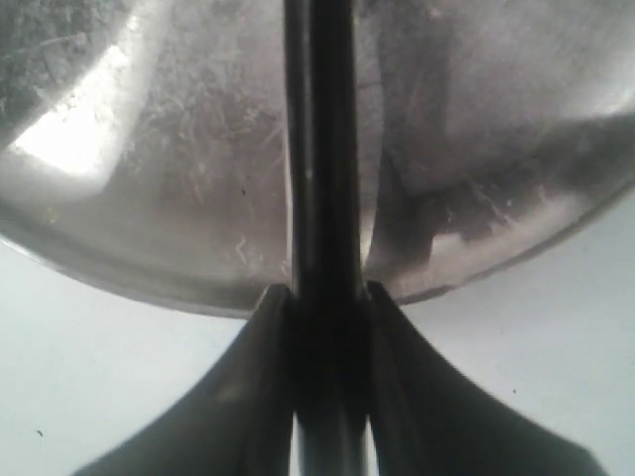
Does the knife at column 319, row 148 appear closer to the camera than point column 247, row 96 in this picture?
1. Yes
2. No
1
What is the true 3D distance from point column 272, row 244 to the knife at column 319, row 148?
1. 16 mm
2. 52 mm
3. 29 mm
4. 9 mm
2
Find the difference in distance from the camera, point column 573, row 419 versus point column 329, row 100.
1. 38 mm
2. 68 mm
2
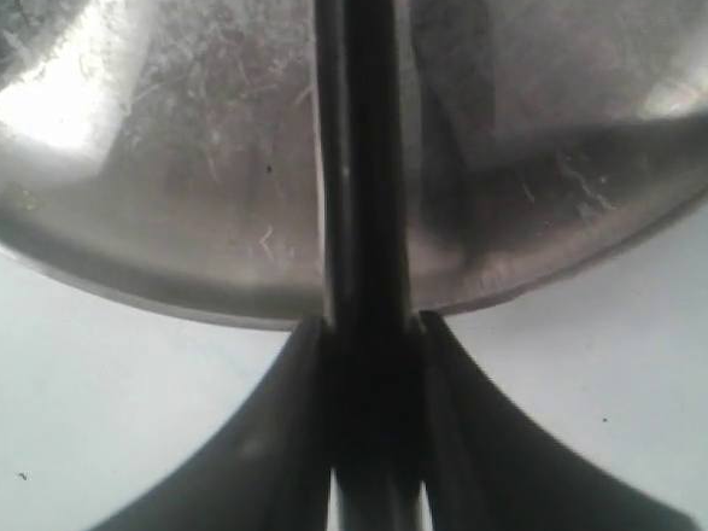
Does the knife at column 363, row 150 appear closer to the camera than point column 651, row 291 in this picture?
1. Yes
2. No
1
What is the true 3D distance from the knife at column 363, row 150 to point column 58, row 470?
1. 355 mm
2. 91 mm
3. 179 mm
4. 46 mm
3
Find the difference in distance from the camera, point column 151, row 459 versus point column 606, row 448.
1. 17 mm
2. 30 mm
2
